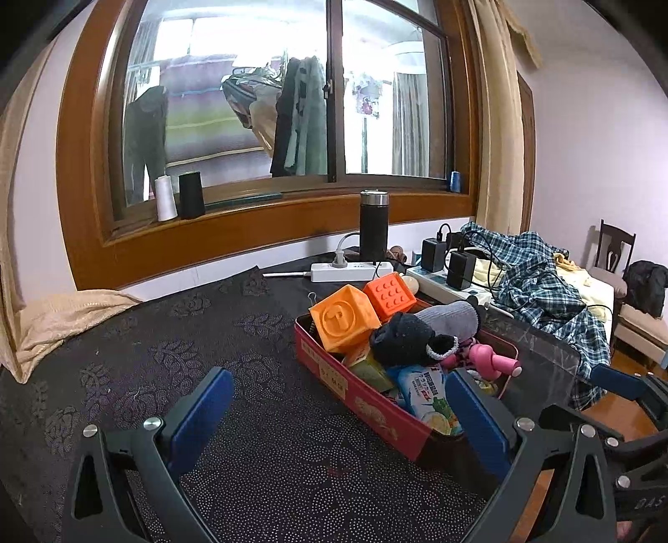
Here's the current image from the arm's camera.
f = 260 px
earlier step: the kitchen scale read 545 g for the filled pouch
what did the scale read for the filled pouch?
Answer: 545 g
What would you say the width of the orange cube @ (x=345, y=322) is?
Answer: The orange cube @ (x=345, y=322) has a width of 6.4 cm.
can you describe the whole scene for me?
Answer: a dark patterned surface sits below a wood-framed window, with a red box full of toys, dark and grey fabric items and packets on it. behind the box are a power strip, a dark cylinder with a silver top and some chargers, with a plaid cloth off to the right. clothes are hanging on the other side of the glass, and black and blue gripper jaws show at the bottom of the view.
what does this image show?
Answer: it shows gripper jaws in front of a dark patterned surface with a cluttered red box, some plugged-in chargers and a big wood-framed window behind.
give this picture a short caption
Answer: red box of odds and ends by a window
Please estimate how far the orange cube @ (x=345, y=322) lies from the dark patterned desk @ (x=167, y=334).
Answer: The distance separating the orange cube @ (x=345, y=322) and the dark patterned desk @ (x=167, y=334) is roughly 33.3 cm.
Report the depth value at the orange cube @ (x=345, y=322).
Answer: Relative to the camera, the orange cube @ (x=345, y=322) sits at a depth of 26.0 cm.
